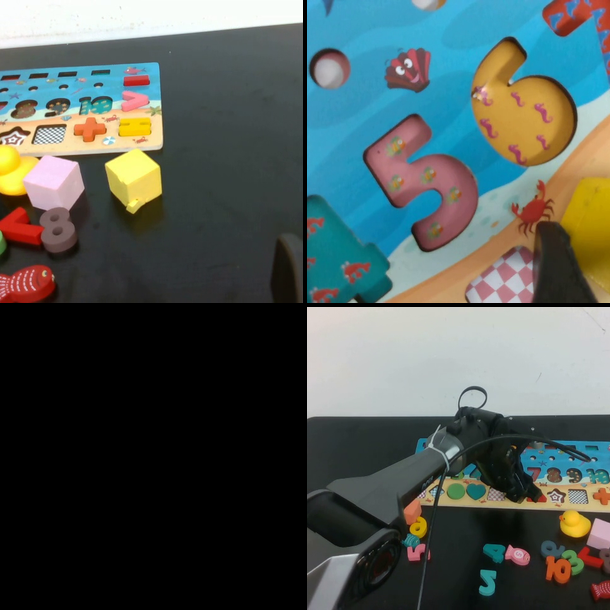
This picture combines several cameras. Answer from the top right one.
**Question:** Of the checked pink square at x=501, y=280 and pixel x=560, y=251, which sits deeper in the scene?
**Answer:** The checked pink square at x=501, y=280

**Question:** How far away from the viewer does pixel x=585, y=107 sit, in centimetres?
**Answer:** 16.6 cm

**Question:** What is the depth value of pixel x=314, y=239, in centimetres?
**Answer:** 16.7 cm

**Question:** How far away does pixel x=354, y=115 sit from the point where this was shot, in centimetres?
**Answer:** 16.6 cm

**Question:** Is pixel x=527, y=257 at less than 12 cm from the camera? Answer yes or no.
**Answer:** No

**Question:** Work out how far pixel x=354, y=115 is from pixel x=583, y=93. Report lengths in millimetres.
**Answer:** 99 mm

